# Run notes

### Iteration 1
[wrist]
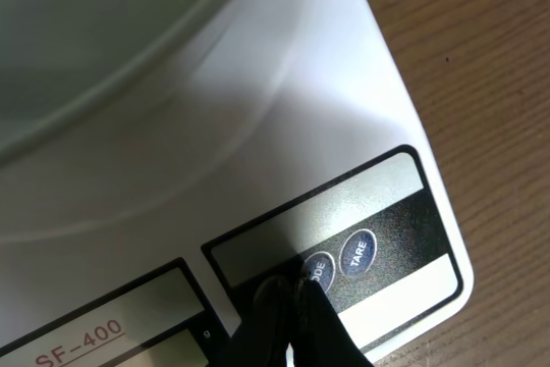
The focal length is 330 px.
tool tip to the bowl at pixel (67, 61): 4 inches

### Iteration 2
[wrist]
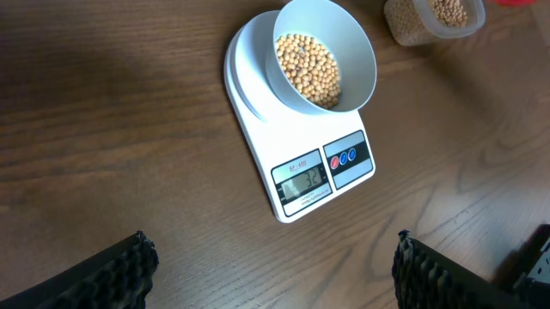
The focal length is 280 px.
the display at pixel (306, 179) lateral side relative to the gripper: right
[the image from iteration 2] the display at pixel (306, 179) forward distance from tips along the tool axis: 8 inches
